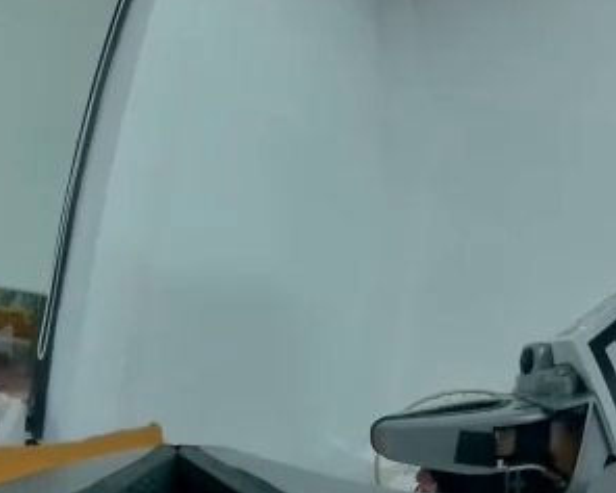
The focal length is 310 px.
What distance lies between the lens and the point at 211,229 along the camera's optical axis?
660 mm

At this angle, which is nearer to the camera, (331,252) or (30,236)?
(30,236)

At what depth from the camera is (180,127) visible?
1.955 feet

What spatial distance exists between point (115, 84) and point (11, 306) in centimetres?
77.6

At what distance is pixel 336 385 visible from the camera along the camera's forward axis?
1.136 metres

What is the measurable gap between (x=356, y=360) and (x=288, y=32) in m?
1.151

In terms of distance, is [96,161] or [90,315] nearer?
[90,315]

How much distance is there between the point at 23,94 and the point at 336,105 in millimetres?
918

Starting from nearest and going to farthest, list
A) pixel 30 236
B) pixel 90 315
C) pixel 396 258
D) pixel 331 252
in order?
1. pixel 90 315
2. pixel 30 236
3. pixel 331 252
4. pixel 396 258

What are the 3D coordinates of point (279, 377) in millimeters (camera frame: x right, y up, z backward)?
(-63, -373, -867)

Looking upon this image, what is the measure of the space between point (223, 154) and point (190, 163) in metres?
0.094

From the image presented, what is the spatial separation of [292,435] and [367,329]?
493 millimetres

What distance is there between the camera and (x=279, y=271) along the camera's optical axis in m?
0.845

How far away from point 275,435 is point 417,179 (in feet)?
3.448

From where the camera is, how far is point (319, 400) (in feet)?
3.450

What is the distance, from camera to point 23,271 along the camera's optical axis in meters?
0.475

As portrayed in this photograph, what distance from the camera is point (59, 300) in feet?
1.707

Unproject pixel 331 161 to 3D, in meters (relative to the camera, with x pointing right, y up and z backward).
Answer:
(0.081, 0.268, -1.043)

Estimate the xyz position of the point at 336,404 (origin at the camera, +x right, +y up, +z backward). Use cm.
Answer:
(13.6, -58.5, -115.1)

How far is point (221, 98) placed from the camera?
2.248 ft

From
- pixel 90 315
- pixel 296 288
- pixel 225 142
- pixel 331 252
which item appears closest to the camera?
pixel 90 315

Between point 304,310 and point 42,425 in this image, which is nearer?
point 42,425

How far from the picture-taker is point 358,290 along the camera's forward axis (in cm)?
120.9
